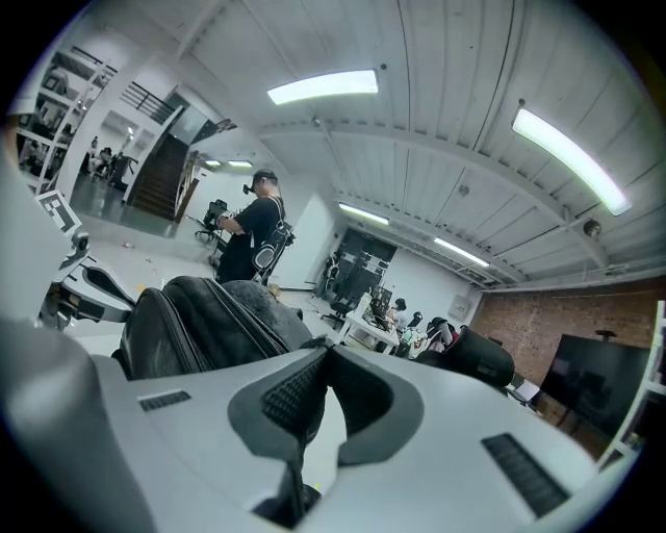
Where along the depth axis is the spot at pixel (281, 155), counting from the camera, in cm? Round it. Approximately 285cm.
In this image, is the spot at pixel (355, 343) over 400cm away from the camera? No.
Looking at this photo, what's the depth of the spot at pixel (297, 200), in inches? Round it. Approximately 121in.
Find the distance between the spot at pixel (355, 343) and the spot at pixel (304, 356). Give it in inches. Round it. Approximately 104in.
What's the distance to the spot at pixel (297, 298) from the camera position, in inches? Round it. Approximately 144in.
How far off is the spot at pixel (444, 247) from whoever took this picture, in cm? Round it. Approximately 331cm.
